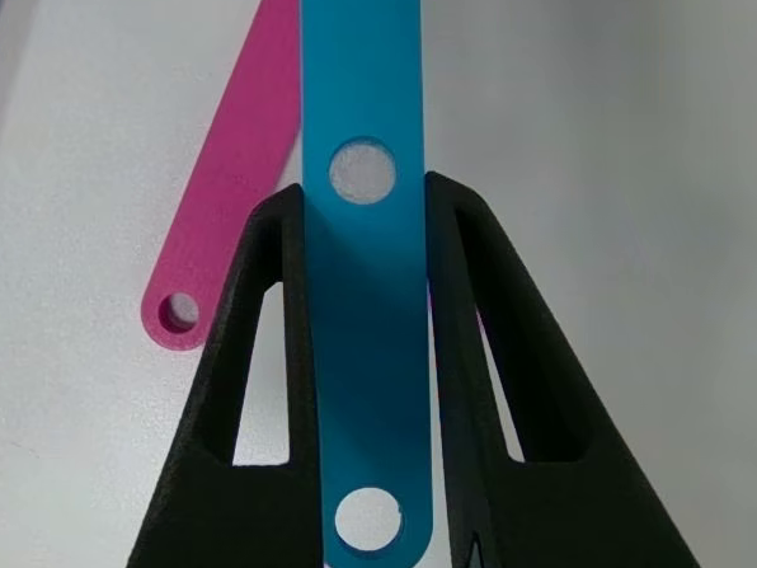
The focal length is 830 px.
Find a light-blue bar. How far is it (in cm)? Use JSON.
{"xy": [365, 33], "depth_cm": 12.6}
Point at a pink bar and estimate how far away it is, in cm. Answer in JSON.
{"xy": [243, 145], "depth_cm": 18.2}
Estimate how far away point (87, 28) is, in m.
0.19
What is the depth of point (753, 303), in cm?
18.0
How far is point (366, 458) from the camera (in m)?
0.12
